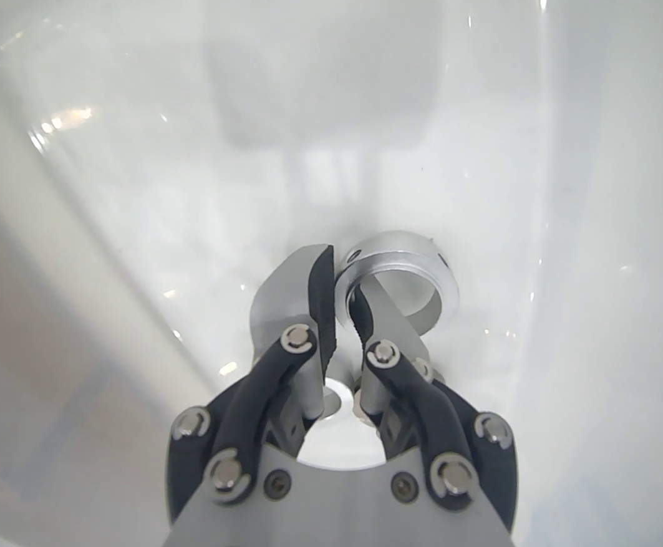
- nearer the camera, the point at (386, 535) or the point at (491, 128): point at (386, 535)
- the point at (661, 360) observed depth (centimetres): 14.4
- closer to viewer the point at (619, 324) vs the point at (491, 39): point at (491, 39)
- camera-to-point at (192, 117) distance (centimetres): 9.7
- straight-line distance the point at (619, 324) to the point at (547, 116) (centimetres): 11.0
